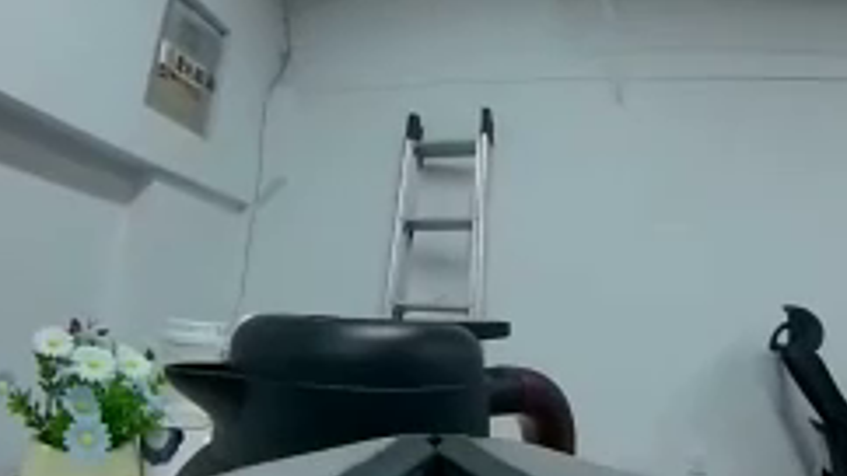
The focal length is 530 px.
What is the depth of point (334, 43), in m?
2.801
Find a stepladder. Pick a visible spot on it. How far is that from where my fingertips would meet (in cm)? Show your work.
Where the fingertips would meet: at (463, 426), depth ≈ 11.0 cm
Stepladder: at (439, 201), depth ≈ 246.9 cm
Forward = object depth − fingertip depth = 246.9 − 11.0 = 235.9 cm
Right of the fingertips ≈ 4.9 cm
Down from the fingertips ≈ 3.1 cm
Straight-line distance = √(forward² + right² + down²) = √(235.9² + 4.9² + 3.1²) = 236.0 cm
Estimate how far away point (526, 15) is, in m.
2.653
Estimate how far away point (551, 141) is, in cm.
245.9
